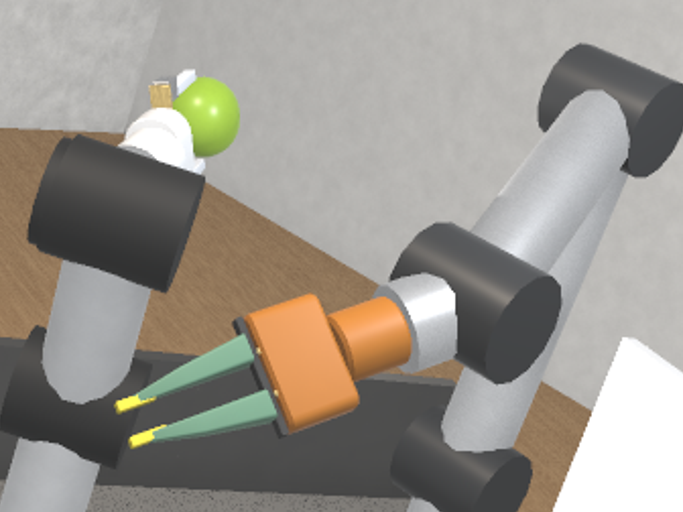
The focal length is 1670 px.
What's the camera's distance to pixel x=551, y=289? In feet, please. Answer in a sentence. From where the picture was taken, pixel x=551, y=289 is about 4.2 feet away.
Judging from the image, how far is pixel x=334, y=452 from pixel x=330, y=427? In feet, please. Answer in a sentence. The real-world distance between pixel x=334, y=452 and pixel x=330, y=427 is approximately 0.1 feet.
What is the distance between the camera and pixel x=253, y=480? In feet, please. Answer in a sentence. Along the camera's viewing axis, pixel x=253, y=480 is 5.9 feet out.
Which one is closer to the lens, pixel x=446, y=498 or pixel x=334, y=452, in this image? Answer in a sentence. Of pixel x=446, y=498 and pixel x=334, y=452, nearest the camera position is pixel x=446, y=498.
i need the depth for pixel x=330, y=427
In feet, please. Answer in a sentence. The range from the camera to pixel x=330, y=427 is 6.0 feet.
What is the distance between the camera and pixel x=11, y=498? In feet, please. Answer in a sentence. Pixel x=11, y=498 has a depth from the camera of 4.6 feet.
